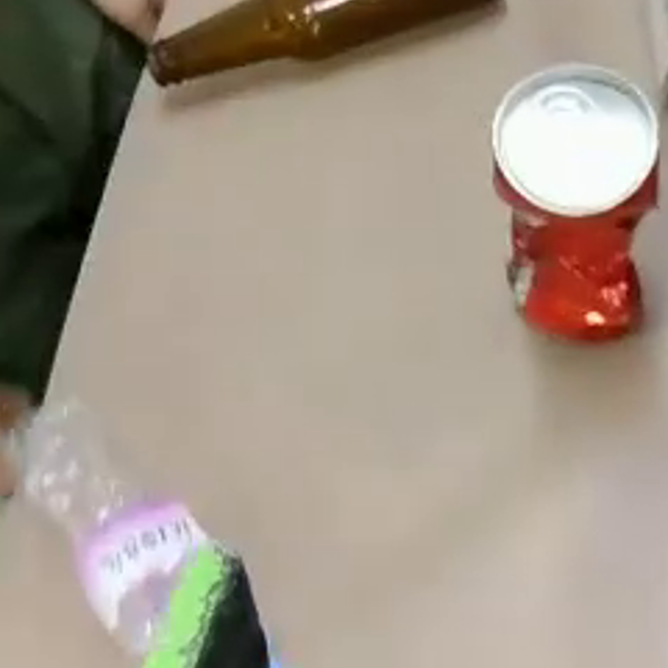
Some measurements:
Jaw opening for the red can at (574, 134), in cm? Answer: I'd estimate 4.9 centimeters.
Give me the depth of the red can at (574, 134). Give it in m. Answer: It's about 0.308 meters away.
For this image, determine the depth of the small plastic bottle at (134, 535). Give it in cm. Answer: The camera is 36.0 centimeters from the small plastic bottle at (134, 535).
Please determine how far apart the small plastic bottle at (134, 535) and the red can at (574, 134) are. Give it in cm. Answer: approx 21.1 centimeters
